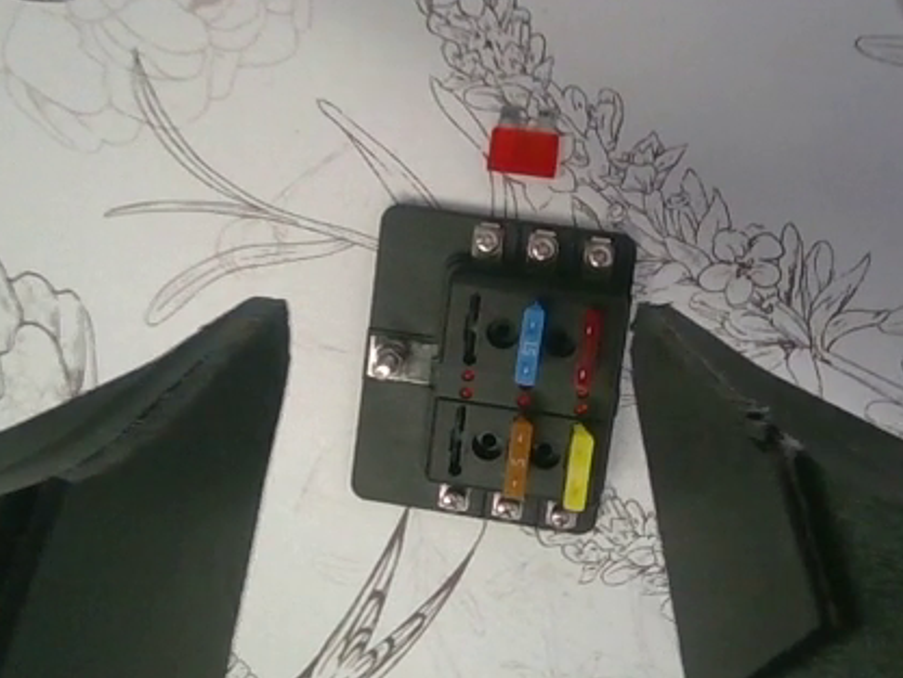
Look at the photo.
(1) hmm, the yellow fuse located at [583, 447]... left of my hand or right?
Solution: right
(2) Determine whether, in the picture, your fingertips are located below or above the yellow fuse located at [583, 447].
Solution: above
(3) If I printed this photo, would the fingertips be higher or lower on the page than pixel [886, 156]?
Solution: lower
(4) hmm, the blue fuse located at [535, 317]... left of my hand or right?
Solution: right
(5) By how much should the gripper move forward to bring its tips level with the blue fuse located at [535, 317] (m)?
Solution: 0.033
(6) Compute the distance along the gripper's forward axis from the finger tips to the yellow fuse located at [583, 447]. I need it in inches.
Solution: 0.4
